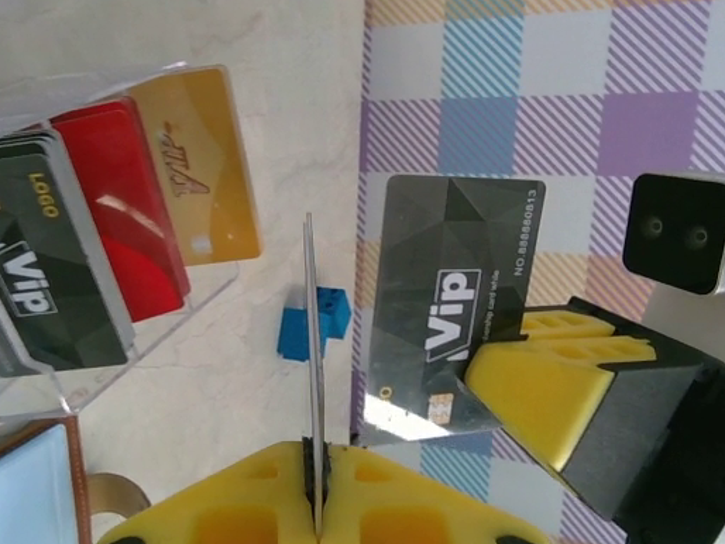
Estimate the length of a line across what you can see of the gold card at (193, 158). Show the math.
True size ≈ 8.3 cm
Edge pixels: (175, 73), (216, 260)
Size in pixels = √((216 - 175)² + (260 - 73)²) = 191 px
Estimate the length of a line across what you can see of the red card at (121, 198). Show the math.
True size ≈ 8.6 cm
Edge pixels: (91, 106), (160, 313)
Size in pixels = √((160 - 91)² + (313 - 106)²) = 218 px
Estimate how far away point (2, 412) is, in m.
0.225
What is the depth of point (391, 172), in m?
0.696
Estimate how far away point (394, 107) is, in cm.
68.3
